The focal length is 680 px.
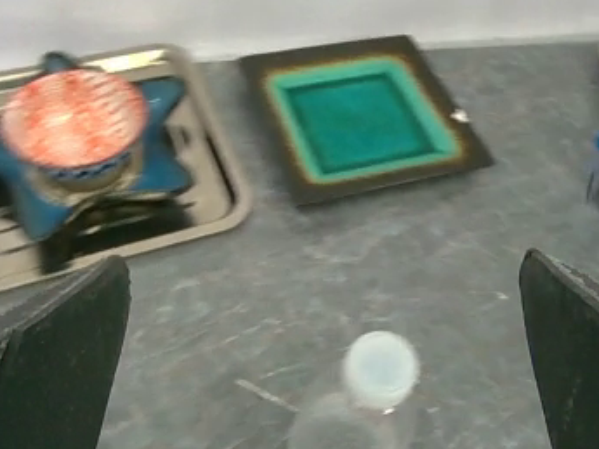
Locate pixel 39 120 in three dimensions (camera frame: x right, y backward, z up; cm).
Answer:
(-23.2, -61.3, 9.4)

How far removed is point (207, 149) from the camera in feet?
2.175

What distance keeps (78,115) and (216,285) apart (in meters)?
0.206

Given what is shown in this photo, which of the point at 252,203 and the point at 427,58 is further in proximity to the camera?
the point at 427,58

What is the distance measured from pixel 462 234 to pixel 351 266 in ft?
0.371

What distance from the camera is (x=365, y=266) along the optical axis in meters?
0.601

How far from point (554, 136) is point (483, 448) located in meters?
0.361

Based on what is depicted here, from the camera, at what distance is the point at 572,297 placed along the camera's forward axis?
0.119 metres

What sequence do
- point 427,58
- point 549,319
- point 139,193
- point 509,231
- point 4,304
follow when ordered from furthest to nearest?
point 427,58 → point 509,231 → point 139,193 → point 4,304 → point 549,319

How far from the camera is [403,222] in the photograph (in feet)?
2.072

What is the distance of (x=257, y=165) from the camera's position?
65.9cm

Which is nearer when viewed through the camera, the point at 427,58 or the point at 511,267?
the point at 511,267

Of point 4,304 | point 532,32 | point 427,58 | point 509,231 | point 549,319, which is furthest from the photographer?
point 532,32

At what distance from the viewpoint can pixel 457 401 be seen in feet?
1.747

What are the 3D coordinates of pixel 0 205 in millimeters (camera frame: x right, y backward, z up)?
(-262, -609, 17)

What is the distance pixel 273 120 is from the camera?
0.670 m

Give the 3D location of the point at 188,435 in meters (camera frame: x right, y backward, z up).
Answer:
(-0.080, -0.504, -0.153)

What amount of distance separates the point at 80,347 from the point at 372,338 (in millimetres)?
201

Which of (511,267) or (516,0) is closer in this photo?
(511,267)

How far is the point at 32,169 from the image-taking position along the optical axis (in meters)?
0.584

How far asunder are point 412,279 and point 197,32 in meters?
0.369

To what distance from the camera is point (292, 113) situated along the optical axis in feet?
2.255

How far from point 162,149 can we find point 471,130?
306 millimetres
